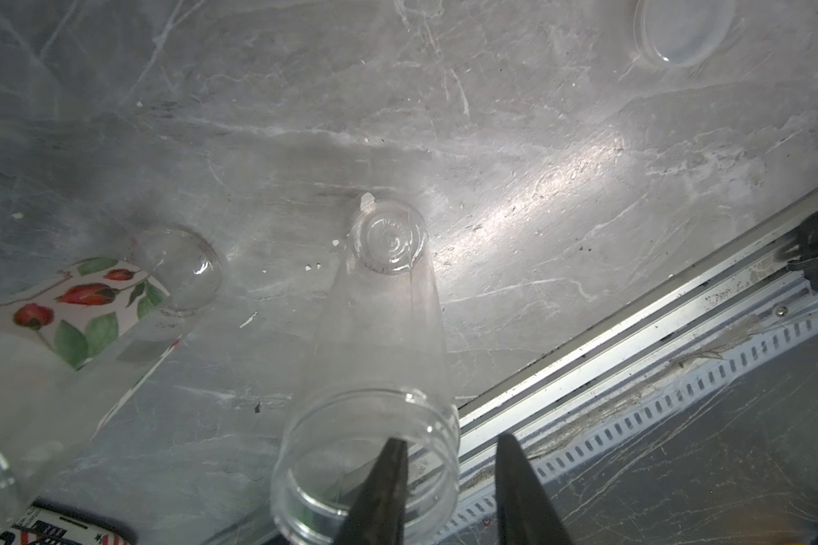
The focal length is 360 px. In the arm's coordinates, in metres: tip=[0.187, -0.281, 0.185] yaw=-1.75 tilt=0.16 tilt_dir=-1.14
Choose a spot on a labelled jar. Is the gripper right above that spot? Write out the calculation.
Labelled jar: pixel (83, 315)
Going straight down, the gripper lands at: (425, 232)
Offset right in the image ≈ -0.163 m
Offset up in the image ≈ -0.004 m
Image right, in the arm's axes = (cos(yaw), sin(yaw)) = (cos(-1.75), sin(-1.75)) = (-0.178, -0.984)
Image up, in the arm's axes = (-sin(yaw), cos(yaw)) = (0.984, -0.178)
Move = offset right * image right + offset up * image up = -0.163 * (-0.178, -0.984) + (-0.004) * (0.984, -0.178) = (0.025, 0.161) m
Target = tip + move = (0.187, -0.281) + (0.025, 0.161) = (0.212, -0.120) m
Length of the move = sqrt(0.025^2 + 0.161^2) = 0.163 m
Lined up (within 0.02 m)? 0.163 >= 0.02, so no
